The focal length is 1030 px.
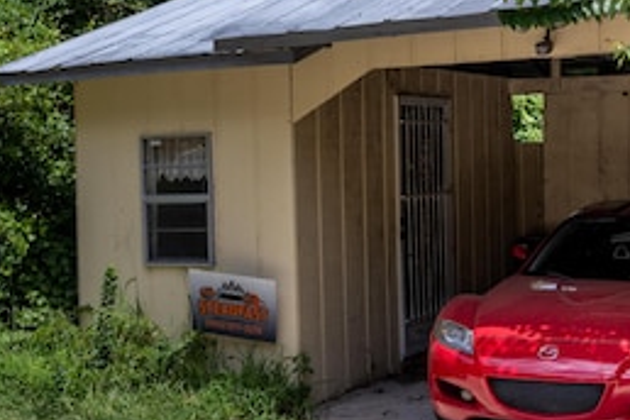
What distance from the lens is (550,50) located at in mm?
5688

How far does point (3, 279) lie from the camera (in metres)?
9.41

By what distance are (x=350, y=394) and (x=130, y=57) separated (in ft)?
9.70

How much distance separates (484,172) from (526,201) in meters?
1.10

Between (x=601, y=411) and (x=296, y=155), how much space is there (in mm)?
2965

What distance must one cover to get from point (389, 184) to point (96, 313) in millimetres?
2583

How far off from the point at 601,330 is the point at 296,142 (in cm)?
272

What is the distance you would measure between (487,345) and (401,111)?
318cm

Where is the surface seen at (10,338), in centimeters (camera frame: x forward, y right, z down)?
(884, -239, 102)

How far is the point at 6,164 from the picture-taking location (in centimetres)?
998

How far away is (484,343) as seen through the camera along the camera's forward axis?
5.86m

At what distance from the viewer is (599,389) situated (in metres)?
5.42

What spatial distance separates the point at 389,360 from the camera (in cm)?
840

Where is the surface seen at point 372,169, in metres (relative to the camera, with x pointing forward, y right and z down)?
(8.15, 0.46, -0.32)

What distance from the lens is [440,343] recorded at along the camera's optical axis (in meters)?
6.15

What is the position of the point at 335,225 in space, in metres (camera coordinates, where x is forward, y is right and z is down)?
(7.72, 0.17, 0.12)

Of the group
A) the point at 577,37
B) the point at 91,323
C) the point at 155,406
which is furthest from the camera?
the point at 91,323

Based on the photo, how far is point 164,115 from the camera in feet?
27.4

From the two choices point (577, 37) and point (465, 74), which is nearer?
point (577, 37)

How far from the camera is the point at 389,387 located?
8064 mm

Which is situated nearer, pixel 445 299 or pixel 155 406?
pixel 155 406

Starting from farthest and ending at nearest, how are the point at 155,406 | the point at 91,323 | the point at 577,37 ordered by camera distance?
1. the point at 91,323
2. the point at 155,406
3. the point at 577,37

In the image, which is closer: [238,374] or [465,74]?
[238,374]
